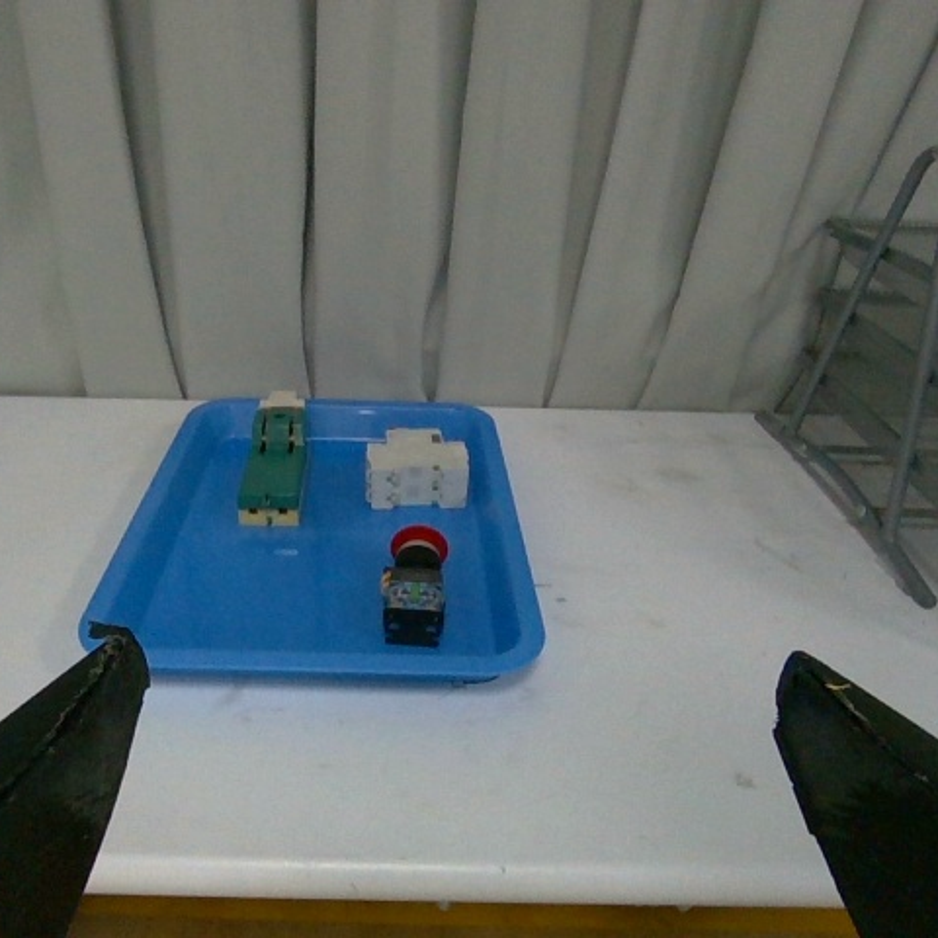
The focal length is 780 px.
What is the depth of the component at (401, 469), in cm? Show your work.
Actual span ≈ 7.6 cm
Edge pixels: (366, 469), (468, 469)
Span in the image = 468 - 366 = 102 px
Distance = focal length * actual span / span in the image = 780 * 7.6 / 102 = 58.1 cm
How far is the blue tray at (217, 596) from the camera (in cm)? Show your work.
Actual span ≈ 26.0 cm
Edge pixels: (126, 533), (523, 544)
Span in the image = sqrt((523 - 126)^2 + (544 - 533)^2) = 397 px
Distance = focal length * actual span / span in the image = 780 * 26.0 / 397 = 51.1 cm
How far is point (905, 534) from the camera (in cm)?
57.7
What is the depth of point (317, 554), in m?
0.549
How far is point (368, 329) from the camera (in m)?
0.706
